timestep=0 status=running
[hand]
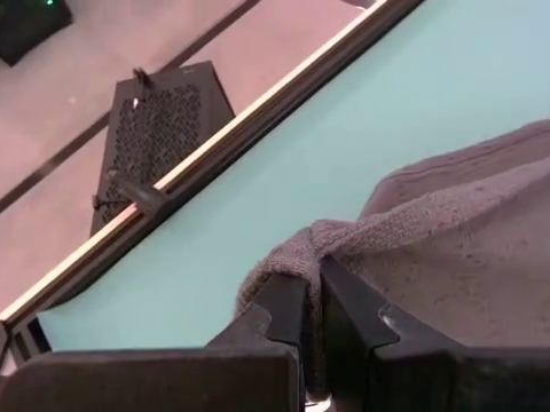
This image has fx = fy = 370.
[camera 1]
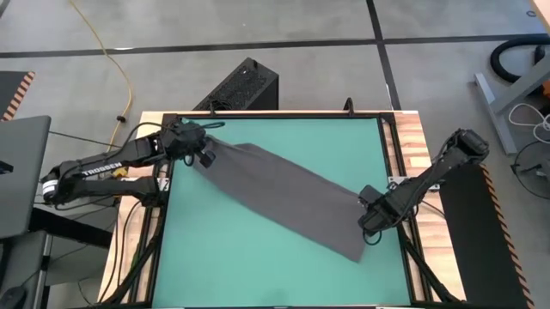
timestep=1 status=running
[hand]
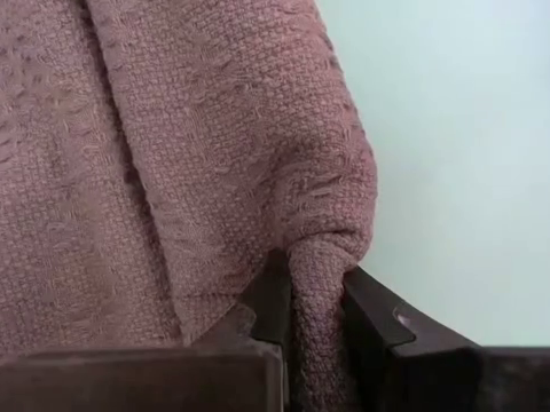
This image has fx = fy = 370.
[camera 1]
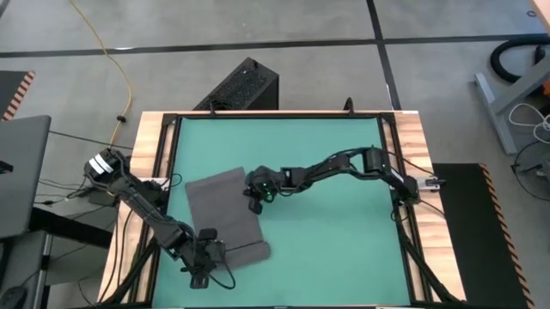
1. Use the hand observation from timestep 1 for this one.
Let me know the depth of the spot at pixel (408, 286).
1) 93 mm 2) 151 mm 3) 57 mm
2
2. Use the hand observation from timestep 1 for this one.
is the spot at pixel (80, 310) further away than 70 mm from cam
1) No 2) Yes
2
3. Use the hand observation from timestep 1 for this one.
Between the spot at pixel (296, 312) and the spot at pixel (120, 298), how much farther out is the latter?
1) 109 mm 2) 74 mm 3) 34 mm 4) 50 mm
3
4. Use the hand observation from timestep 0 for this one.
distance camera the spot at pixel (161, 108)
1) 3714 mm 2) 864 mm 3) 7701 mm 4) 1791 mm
2
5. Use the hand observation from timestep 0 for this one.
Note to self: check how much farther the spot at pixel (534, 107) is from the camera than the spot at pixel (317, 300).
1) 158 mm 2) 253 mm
2
